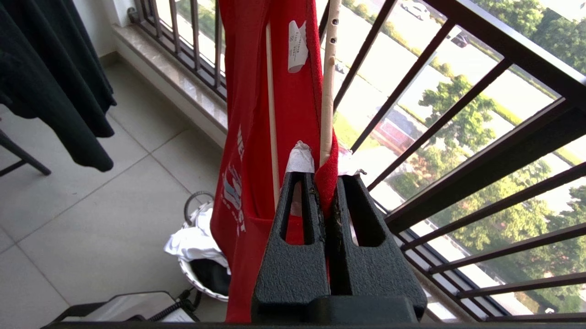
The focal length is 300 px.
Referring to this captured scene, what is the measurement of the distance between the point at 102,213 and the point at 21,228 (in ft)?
0.955

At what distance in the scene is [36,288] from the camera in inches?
42.66

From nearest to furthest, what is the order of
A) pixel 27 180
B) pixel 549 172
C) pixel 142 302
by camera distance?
pixel 549 172 < pixel 142 302 < pixel 27 180

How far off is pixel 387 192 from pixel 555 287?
0.525 meters

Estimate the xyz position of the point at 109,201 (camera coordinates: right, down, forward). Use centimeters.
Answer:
(-80.5, 15.1, 128.2)

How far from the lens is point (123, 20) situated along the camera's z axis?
1.399m

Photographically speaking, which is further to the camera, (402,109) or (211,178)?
(211,178)

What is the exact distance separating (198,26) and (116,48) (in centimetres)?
59.7

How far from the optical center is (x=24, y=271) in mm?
1103

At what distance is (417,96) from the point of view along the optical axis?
2.614 ft

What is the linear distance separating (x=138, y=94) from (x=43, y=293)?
989 millimetres

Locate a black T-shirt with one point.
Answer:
[55,82]

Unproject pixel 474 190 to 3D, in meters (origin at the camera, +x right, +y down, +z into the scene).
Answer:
(0.479, 0.063, 0.776)

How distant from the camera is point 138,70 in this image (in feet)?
5.044

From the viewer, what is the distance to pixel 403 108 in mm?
849

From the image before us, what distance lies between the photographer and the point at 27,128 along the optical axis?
1.376m

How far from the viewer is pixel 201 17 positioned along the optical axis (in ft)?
3.984

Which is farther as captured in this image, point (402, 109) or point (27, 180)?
point (27, 180)
